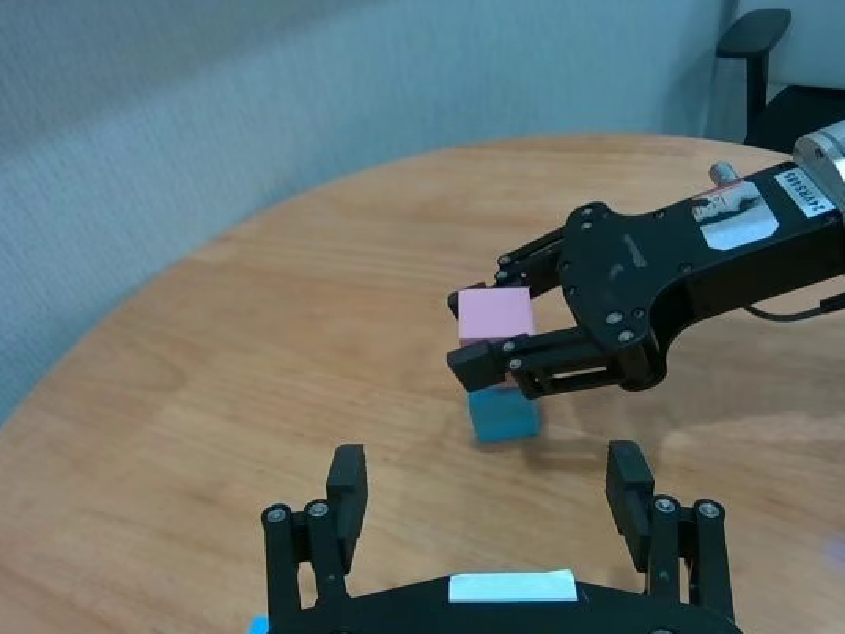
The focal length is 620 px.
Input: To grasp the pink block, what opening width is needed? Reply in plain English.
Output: Maybe 3.1 centimeters.
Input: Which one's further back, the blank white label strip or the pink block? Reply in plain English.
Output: The pink block sits farther back.
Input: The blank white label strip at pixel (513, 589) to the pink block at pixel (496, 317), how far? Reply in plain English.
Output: My estimate is 15.2 centimeters.
